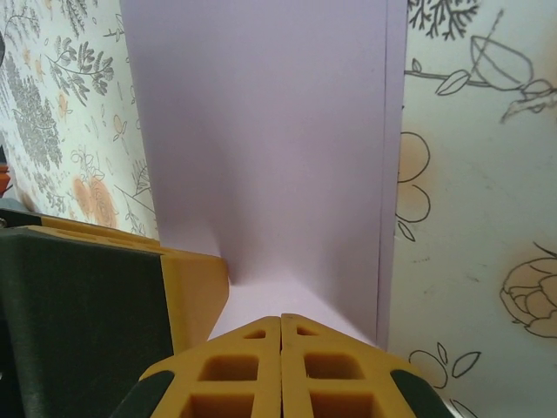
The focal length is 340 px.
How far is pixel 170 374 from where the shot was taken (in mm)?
63

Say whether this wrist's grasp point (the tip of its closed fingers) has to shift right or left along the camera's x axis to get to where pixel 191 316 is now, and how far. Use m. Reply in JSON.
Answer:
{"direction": "left", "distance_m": 0.026}

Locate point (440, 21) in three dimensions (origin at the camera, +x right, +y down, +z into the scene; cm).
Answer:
(3.0, -3.4, 6.2)

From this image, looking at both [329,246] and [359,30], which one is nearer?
[359,30]

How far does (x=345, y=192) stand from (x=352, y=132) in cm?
1.5

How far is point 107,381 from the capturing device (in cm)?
8.4

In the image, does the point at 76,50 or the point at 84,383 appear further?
the point at 76,50

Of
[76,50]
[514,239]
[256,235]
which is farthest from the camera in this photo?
[76,50]

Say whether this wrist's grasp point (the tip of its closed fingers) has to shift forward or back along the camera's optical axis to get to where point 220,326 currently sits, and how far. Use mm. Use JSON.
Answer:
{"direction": "forward", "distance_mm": 60}

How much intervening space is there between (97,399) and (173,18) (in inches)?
4.64

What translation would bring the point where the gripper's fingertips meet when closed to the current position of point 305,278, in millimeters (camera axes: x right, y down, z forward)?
(8, -13, 12)

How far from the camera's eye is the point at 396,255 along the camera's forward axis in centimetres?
8.1

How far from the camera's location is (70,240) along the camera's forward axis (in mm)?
80

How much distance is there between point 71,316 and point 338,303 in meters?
0.068

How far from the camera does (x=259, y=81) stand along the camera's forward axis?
0.097 m

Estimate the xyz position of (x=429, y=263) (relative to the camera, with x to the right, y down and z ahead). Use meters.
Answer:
(0.033, 0.012, 0.076)

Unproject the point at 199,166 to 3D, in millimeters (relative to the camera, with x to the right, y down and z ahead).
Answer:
(-30, -16, 130)

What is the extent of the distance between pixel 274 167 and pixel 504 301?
65 millimetres

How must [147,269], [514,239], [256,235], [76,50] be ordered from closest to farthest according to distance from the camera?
[514,239] → [147,269] → [256,235] → [76,50]

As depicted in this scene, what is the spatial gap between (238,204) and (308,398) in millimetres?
73

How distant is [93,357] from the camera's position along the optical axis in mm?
82

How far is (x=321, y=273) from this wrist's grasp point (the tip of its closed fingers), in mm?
20

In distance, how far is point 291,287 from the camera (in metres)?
0.111

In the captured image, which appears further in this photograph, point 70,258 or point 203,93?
point 203,93

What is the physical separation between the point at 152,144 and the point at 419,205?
121 mm

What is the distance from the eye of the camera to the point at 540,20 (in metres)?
0.053

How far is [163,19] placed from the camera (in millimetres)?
122
